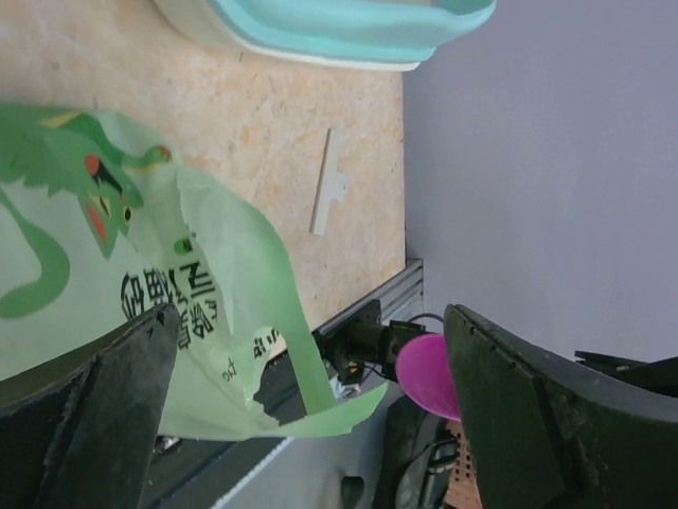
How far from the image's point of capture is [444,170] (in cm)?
90.4

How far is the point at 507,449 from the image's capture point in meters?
0.103

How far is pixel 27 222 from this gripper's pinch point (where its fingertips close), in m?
0.144

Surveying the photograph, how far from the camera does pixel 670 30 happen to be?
2.231ft

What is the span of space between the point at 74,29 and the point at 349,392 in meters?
0.612

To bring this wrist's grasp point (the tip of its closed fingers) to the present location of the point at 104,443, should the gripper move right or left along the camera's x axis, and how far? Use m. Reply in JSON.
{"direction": "left", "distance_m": 0.040}

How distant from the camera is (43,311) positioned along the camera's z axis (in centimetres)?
18.1

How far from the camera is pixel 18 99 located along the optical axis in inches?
11.93

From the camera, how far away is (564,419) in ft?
0.265

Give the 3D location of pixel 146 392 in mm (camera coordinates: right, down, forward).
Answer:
(-50, 36, 116)

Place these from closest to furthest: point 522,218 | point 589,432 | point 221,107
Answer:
point 589,432, point 221,107, point 522,218

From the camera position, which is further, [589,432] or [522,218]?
[522,218]

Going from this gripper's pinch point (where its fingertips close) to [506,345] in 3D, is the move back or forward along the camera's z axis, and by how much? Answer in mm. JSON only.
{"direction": "back", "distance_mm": 43}

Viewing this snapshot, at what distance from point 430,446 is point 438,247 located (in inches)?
15.74

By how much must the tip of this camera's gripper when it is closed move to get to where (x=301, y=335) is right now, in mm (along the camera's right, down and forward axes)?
(-15, 33, 147)

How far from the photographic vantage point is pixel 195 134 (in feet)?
1.450

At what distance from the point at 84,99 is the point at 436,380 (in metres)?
0.335

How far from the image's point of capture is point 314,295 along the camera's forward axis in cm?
65.2

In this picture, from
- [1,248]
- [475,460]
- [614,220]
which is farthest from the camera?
[614,220]

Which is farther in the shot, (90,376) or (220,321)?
(220,321)

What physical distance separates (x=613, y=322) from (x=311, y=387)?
73.2 cm

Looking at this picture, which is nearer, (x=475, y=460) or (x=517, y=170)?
(x=475, y=460)

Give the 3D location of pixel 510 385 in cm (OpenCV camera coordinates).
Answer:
(3.7, 2.8, 10.2)

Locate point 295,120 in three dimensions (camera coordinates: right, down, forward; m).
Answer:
(-0.056, -0.169, 0.574)

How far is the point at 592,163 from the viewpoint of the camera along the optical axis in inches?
30.43

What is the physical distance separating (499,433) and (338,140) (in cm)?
59.6
